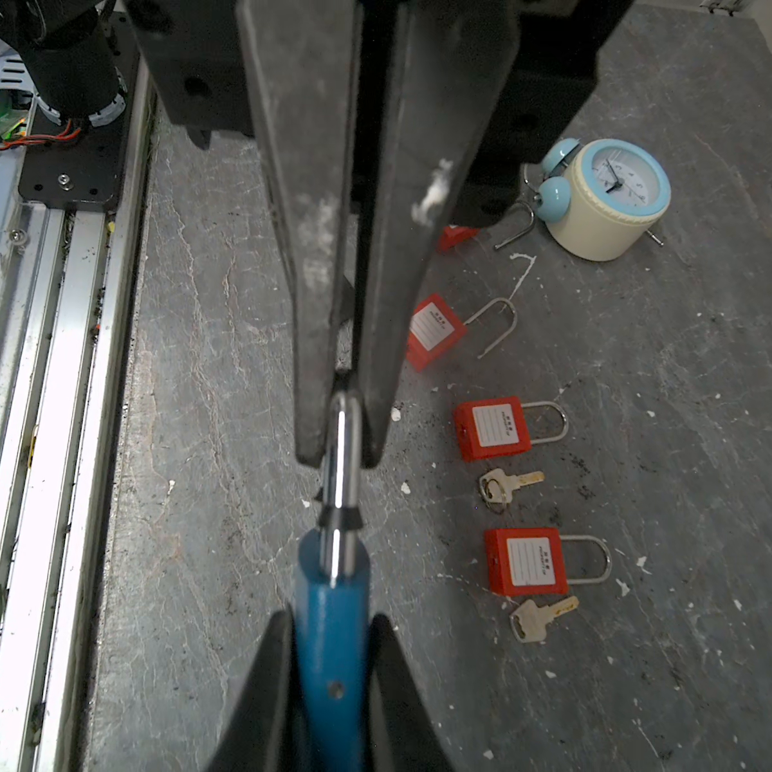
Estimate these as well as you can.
Q: Between the red padlock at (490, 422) and the alarm clock, which would min() with key set to pixel x return, the red padlock or the alarm clock?
A: The red padlock.
Q: Reading this photo left to right like a line of text, which comes first, the red padlock or the alarm clock?
A: The red padlock.
